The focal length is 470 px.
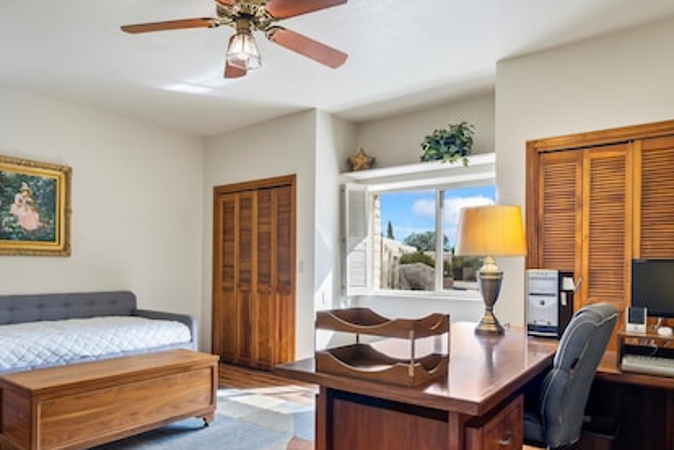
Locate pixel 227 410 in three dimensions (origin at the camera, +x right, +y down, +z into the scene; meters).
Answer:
(-0.87, 1.48, 3.65)

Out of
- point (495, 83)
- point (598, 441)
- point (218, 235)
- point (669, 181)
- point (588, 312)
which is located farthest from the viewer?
point (218, 235)

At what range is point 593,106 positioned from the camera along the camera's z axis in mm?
3206

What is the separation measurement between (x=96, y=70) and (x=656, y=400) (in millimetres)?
4494

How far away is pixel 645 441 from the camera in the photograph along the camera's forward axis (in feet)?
7.97

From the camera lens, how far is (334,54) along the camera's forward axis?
9.20 feet

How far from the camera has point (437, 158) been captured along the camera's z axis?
435 centimetres

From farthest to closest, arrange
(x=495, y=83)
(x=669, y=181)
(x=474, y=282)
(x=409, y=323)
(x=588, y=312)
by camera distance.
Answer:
(x=474, y=282) → (x=495, y=83) → (x=669, y=181) → (x=588, y=312) → (x=409, y=323)

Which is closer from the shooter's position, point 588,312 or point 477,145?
point 588,312

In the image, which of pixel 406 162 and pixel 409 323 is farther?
pixel 406 162

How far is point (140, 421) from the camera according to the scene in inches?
113

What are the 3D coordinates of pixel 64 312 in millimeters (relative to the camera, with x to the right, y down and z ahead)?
(-2596, 846, 4497)

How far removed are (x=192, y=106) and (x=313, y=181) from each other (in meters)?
1.39

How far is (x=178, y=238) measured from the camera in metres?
5.67

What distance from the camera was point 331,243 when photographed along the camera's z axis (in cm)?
494

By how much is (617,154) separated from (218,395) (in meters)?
3.64

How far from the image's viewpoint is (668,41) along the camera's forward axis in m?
2.97

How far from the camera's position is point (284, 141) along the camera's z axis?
5.17 m

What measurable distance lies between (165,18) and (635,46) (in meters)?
3.01

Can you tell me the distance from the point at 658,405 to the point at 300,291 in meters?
3.25

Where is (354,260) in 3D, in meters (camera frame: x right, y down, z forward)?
(0.19, 0.39, 5.00)

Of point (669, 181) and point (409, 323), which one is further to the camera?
point (669, 181)

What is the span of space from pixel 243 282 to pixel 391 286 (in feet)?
5.72
